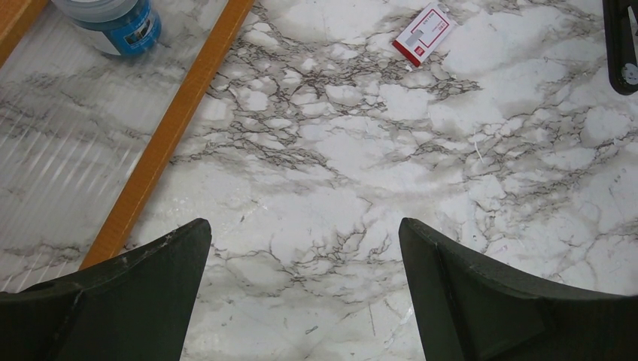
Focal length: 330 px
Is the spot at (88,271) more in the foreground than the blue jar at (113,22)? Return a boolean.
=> true
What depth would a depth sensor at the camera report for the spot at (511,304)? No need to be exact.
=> Its depth is about 7 centimetres.
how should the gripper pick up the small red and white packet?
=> close the fingers gently on its opposite sides so it doesn't get crushed.
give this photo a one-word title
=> marble
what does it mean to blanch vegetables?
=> boil briefly, then chill in ice water
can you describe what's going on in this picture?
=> a gripper with two dark fingers is over a white and grey marble-patterned surface. there's a small red and white packet near the top, a blue container at the upper left by a clear ribbed panel with wooden edges, and part of a black object in the top right corner. nothing is being held right now.
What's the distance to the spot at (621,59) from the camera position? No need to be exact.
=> The depth is 42 centimetres.
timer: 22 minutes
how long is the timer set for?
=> 22 minutes
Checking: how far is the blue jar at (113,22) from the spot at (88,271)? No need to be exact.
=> About 24 centimetres apart.
